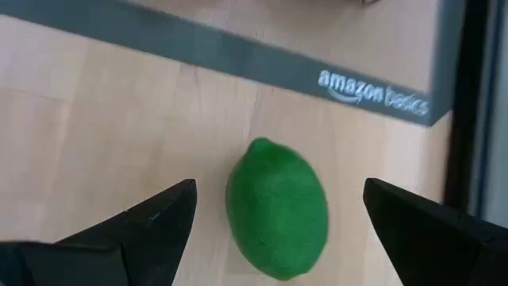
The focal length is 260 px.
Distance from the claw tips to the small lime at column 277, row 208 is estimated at 9 mm.
